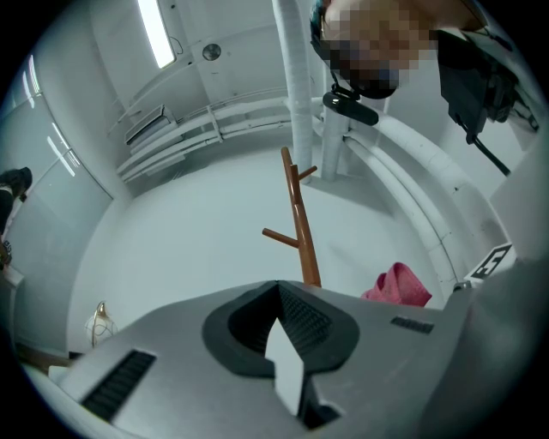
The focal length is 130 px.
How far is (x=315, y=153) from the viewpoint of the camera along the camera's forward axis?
1.25 metres

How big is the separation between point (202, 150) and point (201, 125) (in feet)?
2.31

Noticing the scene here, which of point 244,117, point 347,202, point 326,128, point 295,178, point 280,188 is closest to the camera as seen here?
point 295,178

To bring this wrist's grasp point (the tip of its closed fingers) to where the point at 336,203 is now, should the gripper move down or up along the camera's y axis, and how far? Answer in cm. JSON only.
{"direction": "up", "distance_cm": 15.3}

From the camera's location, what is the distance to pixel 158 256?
2.509 ft

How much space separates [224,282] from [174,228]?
696 mm

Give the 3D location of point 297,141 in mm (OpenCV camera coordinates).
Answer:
(132, -479, 732)

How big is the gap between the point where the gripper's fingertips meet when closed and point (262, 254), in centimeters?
59.6

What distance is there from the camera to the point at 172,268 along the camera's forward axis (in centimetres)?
69.3

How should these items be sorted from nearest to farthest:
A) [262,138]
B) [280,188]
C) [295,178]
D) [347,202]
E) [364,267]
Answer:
[295,178], [364,267], [347,202], [280,188], [262,138]

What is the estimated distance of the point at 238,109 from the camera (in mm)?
1093

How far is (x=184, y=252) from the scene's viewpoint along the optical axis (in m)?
0.76

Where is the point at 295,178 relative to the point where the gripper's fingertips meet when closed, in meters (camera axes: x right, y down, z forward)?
(0.037, -0.146, 0.182)

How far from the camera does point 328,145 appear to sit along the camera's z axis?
746 millimetres

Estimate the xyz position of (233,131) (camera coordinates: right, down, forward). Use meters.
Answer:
(-0.478, -0.984, 1.260)

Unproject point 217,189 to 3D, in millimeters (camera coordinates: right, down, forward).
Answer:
(-546, -275, 1128)

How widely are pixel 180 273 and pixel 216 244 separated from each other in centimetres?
30.4

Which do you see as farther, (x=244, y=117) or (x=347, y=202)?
(x=244, y=117)

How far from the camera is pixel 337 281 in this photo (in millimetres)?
539

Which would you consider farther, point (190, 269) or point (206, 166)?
point (206, 166)

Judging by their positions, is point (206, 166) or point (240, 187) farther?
point (206, 166)

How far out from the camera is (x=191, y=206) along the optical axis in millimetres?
1048

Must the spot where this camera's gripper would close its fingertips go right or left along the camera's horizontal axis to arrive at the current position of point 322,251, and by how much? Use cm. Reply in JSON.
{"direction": "right", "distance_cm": 23.6}

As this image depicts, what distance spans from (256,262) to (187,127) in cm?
168.8

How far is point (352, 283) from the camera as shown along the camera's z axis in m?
0.52

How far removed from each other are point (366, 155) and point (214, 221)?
3.413ft

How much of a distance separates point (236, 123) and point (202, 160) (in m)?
0.80
